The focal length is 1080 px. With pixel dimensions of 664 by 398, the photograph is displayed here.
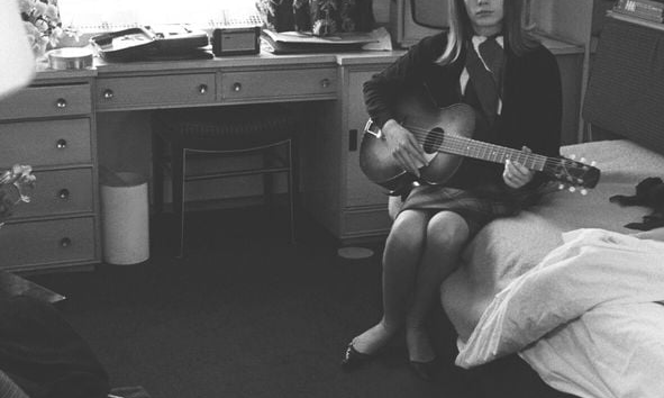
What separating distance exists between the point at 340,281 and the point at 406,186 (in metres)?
0.64

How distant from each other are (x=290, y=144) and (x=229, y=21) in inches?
23.6

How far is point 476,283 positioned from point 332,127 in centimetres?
130

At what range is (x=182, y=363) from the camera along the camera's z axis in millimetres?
3091

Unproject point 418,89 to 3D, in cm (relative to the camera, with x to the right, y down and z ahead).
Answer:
(25, -32, 314)

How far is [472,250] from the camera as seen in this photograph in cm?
292

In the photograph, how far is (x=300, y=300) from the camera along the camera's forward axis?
11.5ft

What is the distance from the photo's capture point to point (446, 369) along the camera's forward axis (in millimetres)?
3024

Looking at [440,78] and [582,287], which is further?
[440,78]

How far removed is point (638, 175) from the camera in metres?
3.28

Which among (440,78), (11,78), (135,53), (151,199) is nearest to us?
(11,78)

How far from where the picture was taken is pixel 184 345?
3200mm

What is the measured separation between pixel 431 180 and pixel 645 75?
932 mm

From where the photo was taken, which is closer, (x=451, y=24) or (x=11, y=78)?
(x=11, y=78)

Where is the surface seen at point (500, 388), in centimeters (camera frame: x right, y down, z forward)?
(42, 47, 270)

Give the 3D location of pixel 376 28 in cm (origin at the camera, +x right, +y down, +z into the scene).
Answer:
(18, -67, 422)

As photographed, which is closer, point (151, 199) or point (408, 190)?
point (408, 190)

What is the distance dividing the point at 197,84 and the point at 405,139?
970 millimetres

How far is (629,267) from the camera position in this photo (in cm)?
240

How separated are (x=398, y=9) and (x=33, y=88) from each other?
1.38m

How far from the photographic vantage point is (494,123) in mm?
3015

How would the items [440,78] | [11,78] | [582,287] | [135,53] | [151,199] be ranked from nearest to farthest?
[11,78] → [582,287] → [440,78] → [135,53] → [151,199]

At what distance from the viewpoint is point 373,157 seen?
321 cm
